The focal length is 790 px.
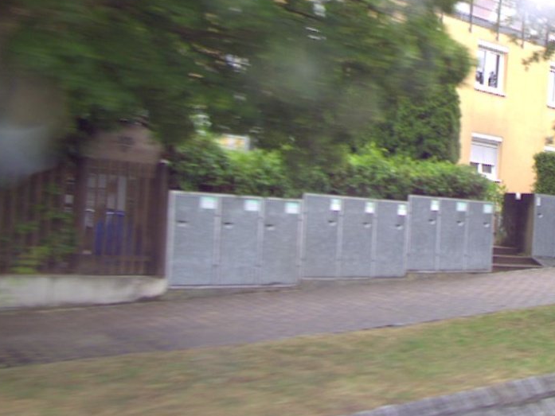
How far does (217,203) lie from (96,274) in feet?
5.88

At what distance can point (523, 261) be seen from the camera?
579 inches

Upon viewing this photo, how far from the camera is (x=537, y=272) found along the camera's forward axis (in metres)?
13.3

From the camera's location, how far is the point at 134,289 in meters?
10.3

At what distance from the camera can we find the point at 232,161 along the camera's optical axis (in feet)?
36.0

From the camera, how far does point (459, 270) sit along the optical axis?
13295mm

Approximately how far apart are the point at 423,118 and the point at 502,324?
7502 mm

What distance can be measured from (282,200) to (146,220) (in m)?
1.91

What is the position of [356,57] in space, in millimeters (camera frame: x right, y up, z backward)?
(495, 891, -4851)

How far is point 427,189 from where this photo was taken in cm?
1296

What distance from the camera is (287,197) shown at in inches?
452

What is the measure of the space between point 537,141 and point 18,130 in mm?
18997

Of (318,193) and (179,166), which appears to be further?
(318,193)

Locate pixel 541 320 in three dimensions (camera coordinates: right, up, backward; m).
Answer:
(2.71, -1.11, -7.85)

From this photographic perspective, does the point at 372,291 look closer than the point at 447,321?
No

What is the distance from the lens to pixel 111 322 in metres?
8.69

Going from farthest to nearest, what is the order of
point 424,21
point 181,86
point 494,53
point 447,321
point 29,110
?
point 494,53
point 447,321
point 29,110
point 424,21
point 181,86

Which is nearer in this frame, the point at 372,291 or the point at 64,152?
the point at 64,152

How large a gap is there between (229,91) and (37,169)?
492cm

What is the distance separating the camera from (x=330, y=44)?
488 cm

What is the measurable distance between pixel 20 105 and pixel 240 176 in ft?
15.5

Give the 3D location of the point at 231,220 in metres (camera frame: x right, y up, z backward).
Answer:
(-0.59, -0.17, -11.01)

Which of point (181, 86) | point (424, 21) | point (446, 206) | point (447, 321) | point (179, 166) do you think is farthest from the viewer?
point (446, 206)
